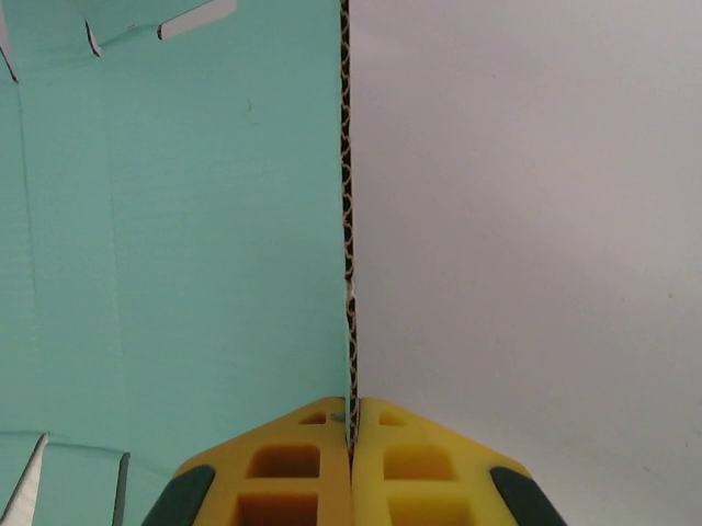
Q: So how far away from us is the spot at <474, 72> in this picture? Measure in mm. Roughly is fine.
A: roughly 199 millimetres
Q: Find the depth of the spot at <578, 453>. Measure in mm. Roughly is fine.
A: roughly 159 millimetres
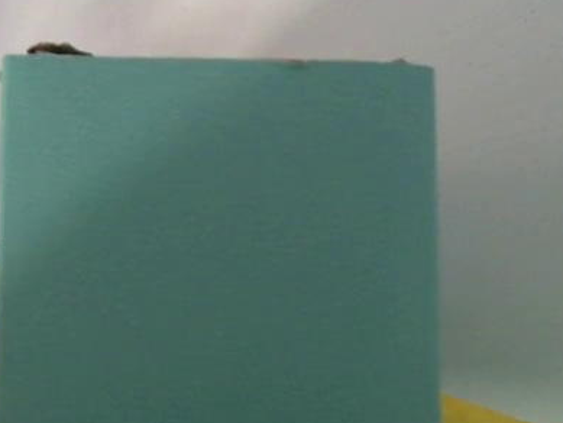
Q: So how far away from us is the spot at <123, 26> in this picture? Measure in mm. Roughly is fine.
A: roughly 323 millimetres
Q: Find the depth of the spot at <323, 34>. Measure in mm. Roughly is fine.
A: roughly 191 millimetres
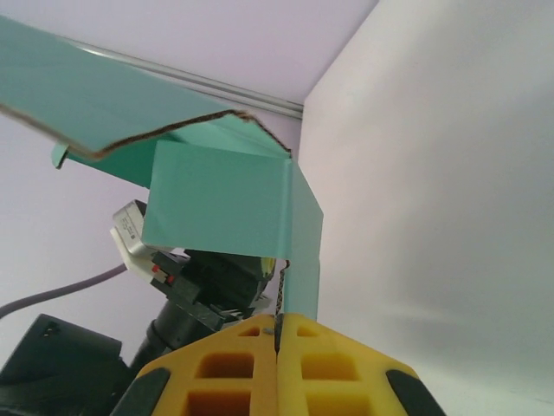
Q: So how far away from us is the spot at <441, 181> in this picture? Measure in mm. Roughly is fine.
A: roughly 324 millimetres
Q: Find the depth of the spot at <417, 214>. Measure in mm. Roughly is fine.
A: roughly 349 millimetres
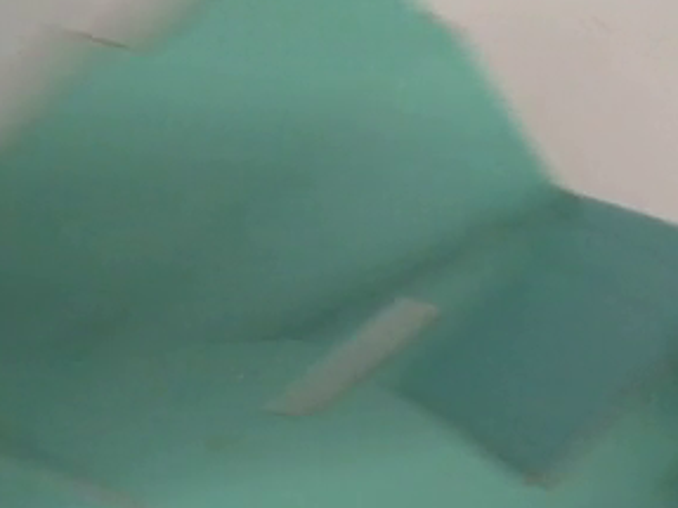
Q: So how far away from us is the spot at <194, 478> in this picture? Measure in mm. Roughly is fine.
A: roughly 248 millimetres
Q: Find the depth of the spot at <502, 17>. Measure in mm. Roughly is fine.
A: roughly 401 millimetres
